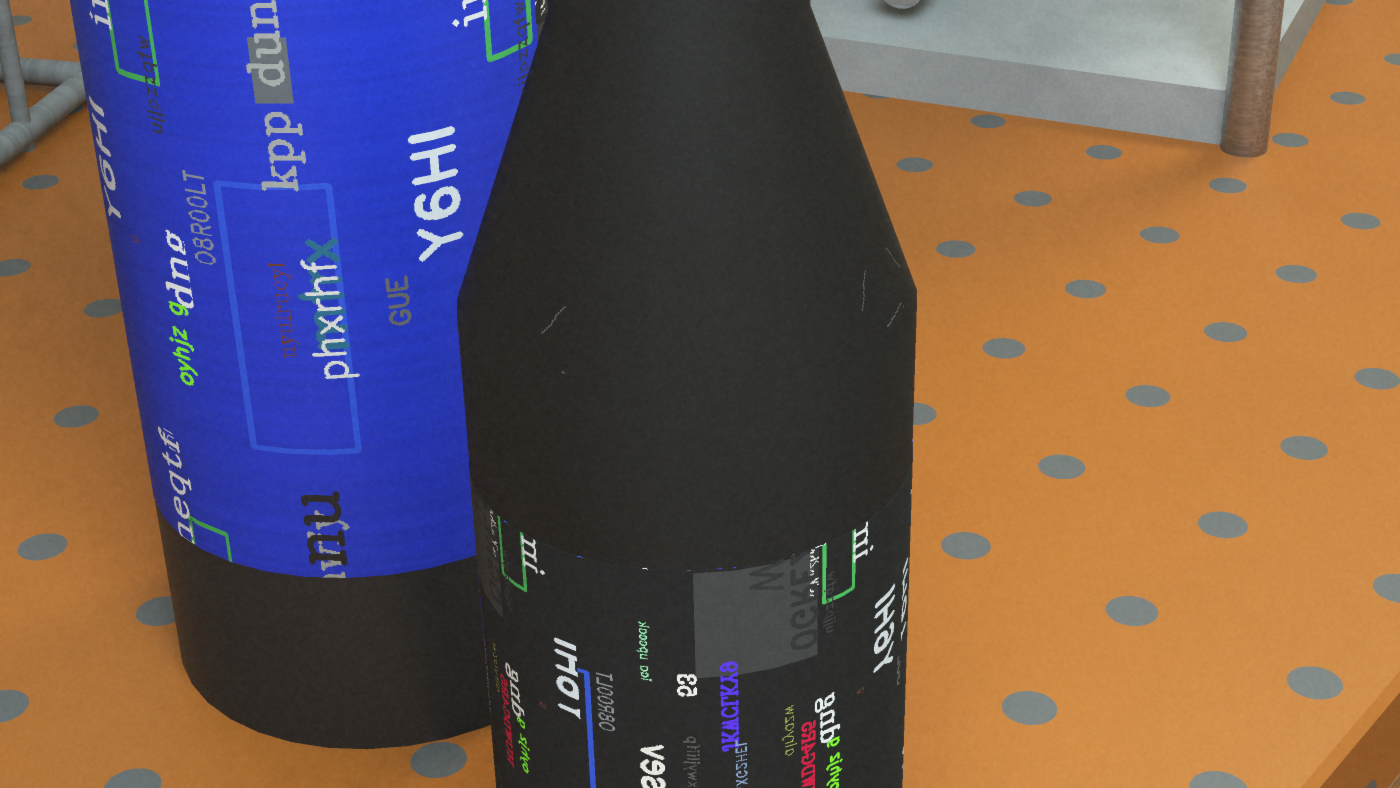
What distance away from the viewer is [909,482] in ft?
0.97

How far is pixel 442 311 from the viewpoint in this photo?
1.269ft

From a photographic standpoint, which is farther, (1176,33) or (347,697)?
(1176,33)

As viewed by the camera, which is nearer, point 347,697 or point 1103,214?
point 347,697

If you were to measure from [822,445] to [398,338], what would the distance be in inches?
5.23

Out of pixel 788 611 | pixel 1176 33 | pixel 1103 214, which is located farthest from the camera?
pixel 1176 33

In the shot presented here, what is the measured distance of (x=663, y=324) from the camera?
0.860 feet

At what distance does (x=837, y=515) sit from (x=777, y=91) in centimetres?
5.4

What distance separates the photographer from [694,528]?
0.27 m

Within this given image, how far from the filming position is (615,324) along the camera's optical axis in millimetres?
263

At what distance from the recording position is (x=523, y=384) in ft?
0.89

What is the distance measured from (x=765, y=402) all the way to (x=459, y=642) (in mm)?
171

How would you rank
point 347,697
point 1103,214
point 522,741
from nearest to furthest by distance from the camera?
1. point 522,741
2. point 347,697
3. point 1103,214

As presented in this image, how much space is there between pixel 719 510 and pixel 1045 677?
7.45 inches

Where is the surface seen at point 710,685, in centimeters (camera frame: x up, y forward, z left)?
(-3.7, 28.4, -0.1)

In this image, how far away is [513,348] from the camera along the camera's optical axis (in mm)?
271

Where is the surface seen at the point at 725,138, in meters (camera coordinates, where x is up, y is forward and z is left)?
(0.030, 0.259, -0.003)

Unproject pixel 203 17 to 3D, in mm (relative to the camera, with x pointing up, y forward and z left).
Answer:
(60, 356, 80)

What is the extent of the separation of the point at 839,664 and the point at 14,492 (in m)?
0.28

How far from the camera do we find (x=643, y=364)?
0.26 metres

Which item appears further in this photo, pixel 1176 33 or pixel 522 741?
pixel 1176 33

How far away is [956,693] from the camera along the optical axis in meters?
0.44

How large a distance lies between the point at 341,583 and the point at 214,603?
0.03m
